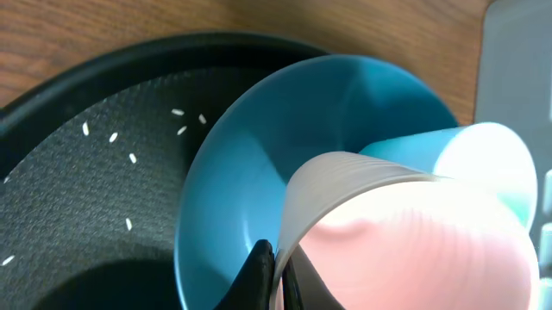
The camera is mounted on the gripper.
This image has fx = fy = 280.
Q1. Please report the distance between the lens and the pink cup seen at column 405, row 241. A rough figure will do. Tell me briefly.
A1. Around 13 centimetres.

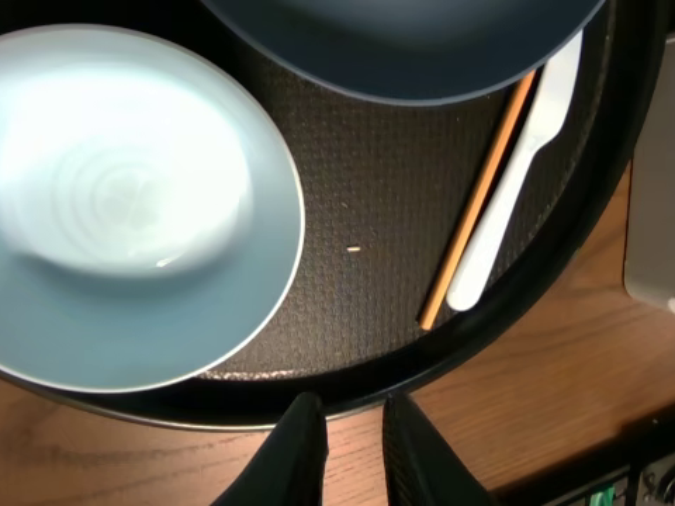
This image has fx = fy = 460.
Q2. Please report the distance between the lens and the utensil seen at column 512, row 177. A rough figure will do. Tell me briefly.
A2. Around 23 centimetres.

